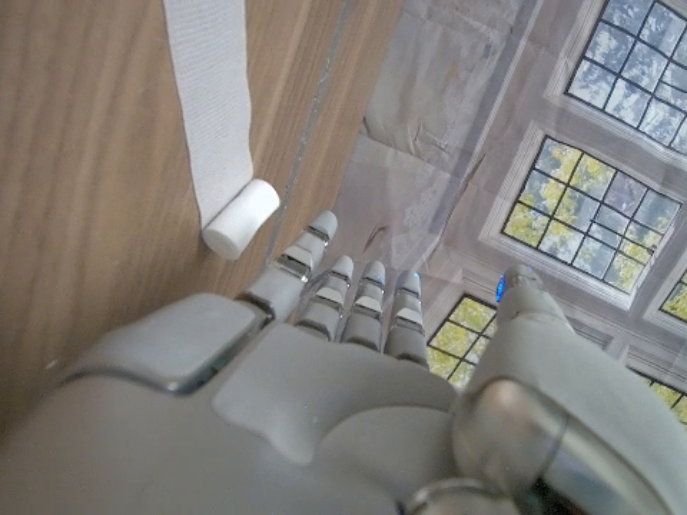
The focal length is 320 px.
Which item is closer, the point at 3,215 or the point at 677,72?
the point at 3,215

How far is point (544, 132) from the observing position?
1.634 feet

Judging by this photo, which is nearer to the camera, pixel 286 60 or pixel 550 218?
pixel 286 60

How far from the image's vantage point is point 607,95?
0.477 meters

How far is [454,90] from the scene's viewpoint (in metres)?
0.522

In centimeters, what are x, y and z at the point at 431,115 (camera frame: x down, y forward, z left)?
(-22.3, 53.3, -15.2)

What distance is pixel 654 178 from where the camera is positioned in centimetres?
48.4

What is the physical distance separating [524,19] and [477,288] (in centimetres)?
41.2

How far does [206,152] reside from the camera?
0.586 ft

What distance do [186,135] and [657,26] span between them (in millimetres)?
704

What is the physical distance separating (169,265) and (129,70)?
91 millimetres

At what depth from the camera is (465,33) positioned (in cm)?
51.2

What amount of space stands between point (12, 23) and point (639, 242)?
2.390ft

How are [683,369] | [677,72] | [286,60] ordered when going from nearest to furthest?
[286,60] < [677,72] < [683,369]

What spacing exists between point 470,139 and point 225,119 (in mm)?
452

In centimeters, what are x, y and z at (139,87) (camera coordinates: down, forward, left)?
(-5.7, 12.9, 7.3)

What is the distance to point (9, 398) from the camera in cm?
12.5

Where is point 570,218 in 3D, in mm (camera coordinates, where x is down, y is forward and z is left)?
(-63, 506, -392)

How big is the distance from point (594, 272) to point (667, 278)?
0.140 meters

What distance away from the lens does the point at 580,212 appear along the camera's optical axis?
0.503 meters

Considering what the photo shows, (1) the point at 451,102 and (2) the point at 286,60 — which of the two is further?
(1) the point at 451,102

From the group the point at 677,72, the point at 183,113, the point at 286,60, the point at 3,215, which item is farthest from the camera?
the point at 677,72

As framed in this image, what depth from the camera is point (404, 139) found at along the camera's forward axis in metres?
0.546
